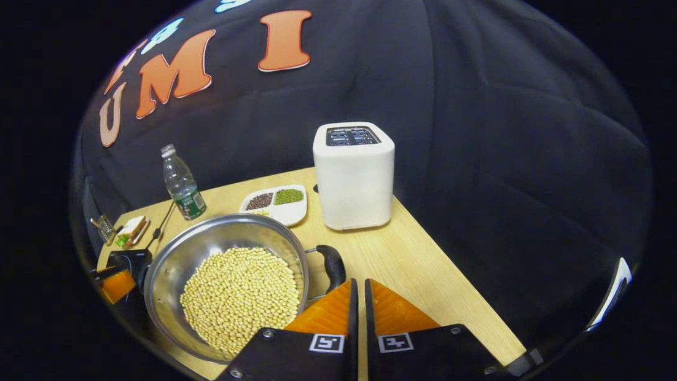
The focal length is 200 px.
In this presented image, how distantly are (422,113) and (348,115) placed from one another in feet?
0.975

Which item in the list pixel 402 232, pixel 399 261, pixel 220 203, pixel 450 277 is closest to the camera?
pixel 450 277

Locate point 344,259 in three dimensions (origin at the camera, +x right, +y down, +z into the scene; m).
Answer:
(0.008, 0.114, 0.274)

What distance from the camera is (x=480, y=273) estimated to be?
0.517 meters

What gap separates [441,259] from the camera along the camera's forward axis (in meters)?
0.244

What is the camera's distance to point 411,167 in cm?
76.3

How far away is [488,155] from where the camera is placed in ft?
1.514

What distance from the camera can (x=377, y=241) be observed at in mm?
299

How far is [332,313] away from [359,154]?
215 mm

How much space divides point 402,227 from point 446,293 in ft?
0.505

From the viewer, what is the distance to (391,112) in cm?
64.2

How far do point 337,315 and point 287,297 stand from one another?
14.1 cm

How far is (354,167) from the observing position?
0.266 meters

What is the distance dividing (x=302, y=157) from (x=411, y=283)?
55.7 centimetres

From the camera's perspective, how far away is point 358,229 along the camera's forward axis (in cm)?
33.1

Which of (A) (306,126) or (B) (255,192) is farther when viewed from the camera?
(A) (306,126)

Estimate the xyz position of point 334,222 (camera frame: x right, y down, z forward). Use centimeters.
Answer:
(-0.7, 5.9, 31.5)

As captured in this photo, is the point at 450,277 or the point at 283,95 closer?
the point at 450,277

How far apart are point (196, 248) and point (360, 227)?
290 mm

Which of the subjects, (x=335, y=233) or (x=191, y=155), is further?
(x=191, y=155)

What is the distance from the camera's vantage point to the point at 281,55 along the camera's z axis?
1.527 ft

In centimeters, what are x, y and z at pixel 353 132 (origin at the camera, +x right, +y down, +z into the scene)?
(2.6, -12.2, 35.0)

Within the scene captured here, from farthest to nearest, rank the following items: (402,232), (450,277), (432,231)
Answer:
(432,231) > (402,232) > (450,277)
